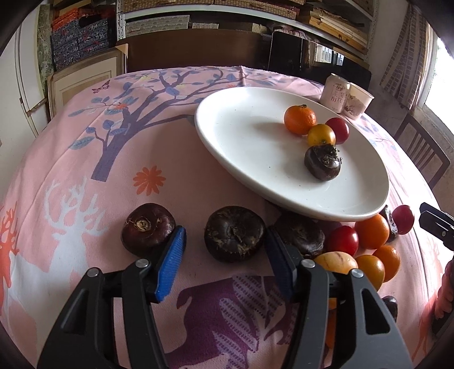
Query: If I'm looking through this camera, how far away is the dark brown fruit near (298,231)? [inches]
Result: 4.5 in
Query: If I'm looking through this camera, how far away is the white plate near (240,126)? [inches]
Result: 8.4 in
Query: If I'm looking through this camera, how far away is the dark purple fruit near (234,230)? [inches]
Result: 4.2 in
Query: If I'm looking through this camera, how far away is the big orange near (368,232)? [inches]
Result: 4.5 in
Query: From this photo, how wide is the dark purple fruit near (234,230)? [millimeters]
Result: 38 mm
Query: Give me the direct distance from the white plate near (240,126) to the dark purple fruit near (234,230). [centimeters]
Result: 14.9 cm
